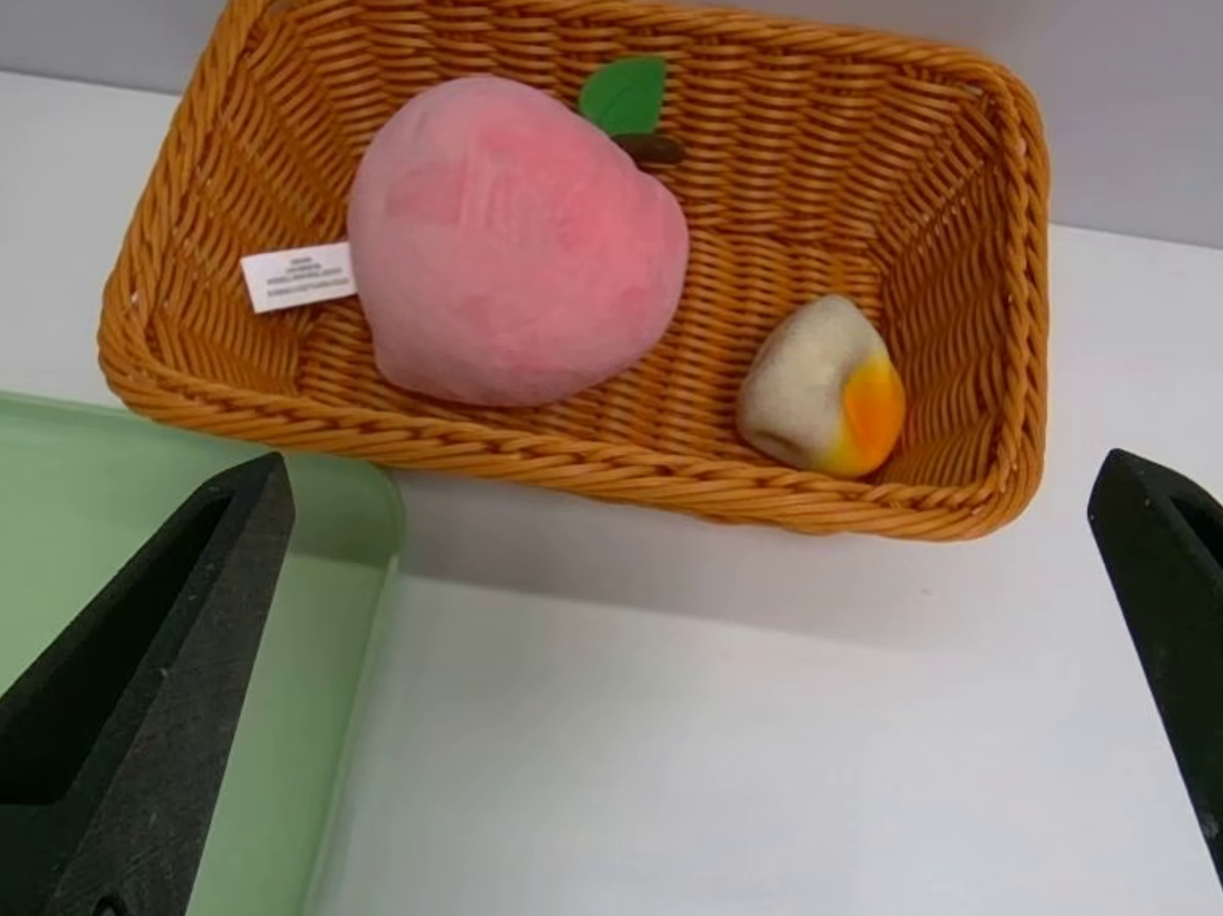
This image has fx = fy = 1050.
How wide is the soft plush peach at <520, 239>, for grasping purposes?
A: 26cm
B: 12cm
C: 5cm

B

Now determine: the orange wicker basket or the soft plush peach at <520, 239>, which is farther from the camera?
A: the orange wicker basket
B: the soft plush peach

A

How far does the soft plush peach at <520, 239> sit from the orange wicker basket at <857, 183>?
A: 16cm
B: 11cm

A

